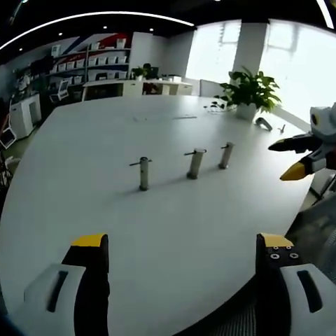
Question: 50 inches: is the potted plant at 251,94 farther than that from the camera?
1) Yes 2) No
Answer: 2

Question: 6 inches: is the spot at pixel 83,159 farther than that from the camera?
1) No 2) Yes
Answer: 2

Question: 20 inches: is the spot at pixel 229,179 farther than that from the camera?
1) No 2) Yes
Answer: 1

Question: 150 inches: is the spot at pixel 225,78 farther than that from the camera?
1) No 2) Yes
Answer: 1

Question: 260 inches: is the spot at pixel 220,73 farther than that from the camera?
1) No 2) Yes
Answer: 1

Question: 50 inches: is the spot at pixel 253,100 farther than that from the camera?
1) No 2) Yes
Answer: 1

